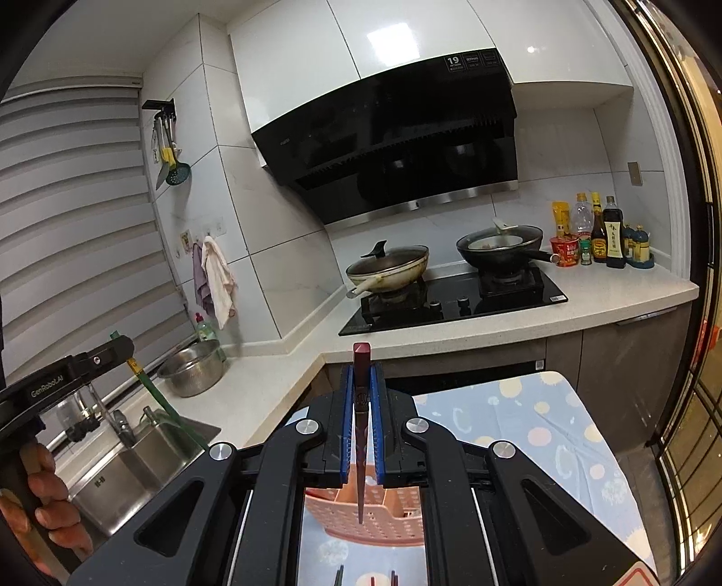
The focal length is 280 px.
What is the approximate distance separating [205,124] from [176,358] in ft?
2.820

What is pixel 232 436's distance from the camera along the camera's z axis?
55.1cm

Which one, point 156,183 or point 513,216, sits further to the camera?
point 513,216

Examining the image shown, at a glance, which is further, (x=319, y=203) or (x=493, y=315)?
(x=319, y=203)

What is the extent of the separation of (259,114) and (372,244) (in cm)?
78.0

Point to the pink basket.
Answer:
(388, 510)

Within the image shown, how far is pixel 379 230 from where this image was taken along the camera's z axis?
127.0 cm

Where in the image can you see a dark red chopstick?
(361,433)

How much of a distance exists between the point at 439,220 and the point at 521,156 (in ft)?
1.610

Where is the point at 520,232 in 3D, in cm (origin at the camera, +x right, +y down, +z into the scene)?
(53.7, -24.0, 82.2)

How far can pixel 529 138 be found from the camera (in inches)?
35.08

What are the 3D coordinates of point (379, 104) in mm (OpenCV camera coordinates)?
(51, -621, 716)

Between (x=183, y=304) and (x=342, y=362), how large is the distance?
753 mm

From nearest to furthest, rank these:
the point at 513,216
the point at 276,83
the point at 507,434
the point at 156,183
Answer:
the point at 507,434 < the point at 156,183 < the point at 276,83 < the point at 513,216

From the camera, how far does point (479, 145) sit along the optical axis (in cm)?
84.7

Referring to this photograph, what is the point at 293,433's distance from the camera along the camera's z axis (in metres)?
0.072

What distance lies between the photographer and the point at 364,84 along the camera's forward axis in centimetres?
66.9

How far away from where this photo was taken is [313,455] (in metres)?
0.069

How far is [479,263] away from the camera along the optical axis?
2.877 feet
